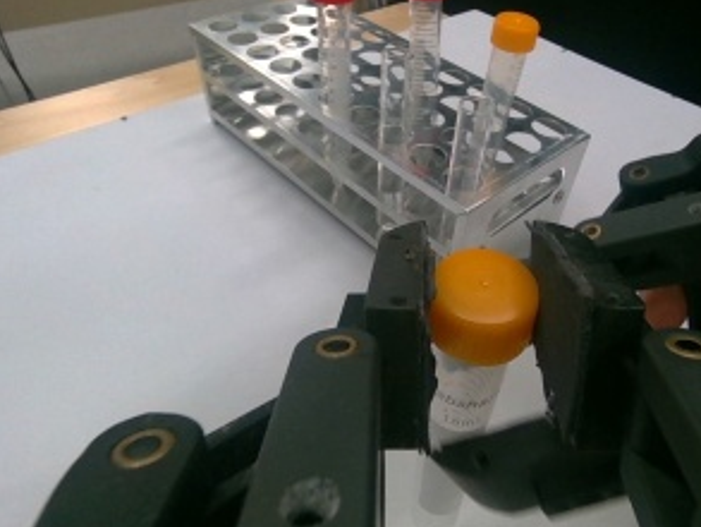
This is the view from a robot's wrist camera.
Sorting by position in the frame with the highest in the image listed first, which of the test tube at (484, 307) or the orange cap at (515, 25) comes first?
the orange cap
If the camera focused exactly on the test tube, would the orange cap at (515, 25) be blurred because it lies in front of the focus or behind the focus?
behind the focus
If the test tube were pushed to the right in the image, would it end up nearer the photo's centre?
no
